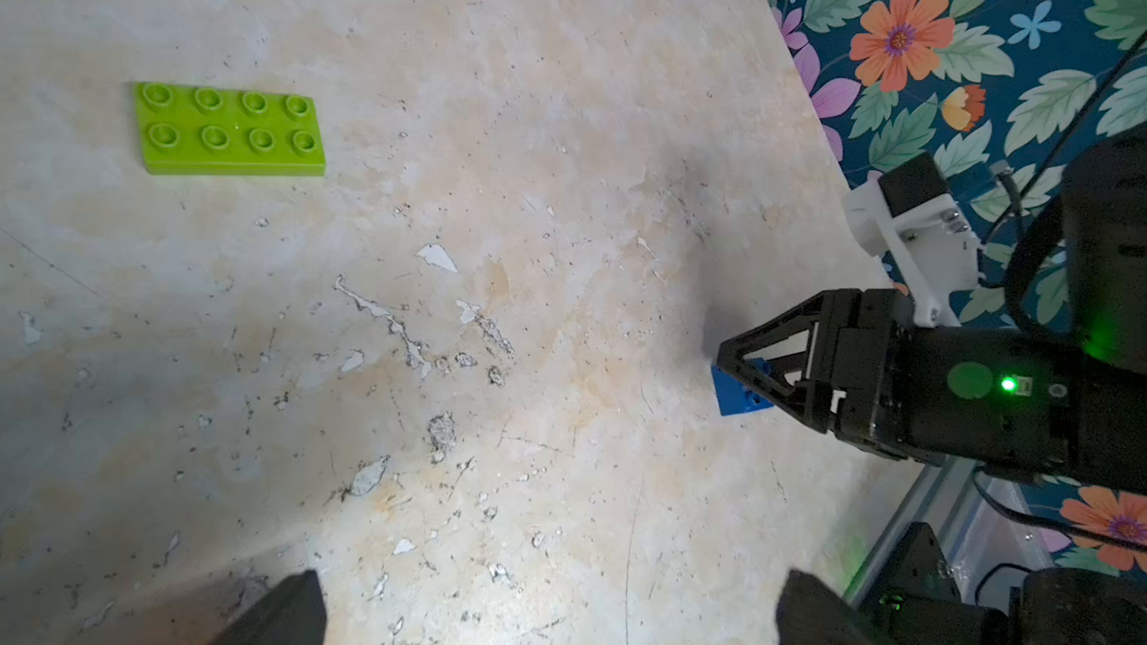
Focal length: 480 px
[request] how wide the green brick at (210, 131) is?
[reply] ~3.4cm.
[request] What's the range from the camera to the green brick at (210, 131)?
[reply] ~19.3cm.
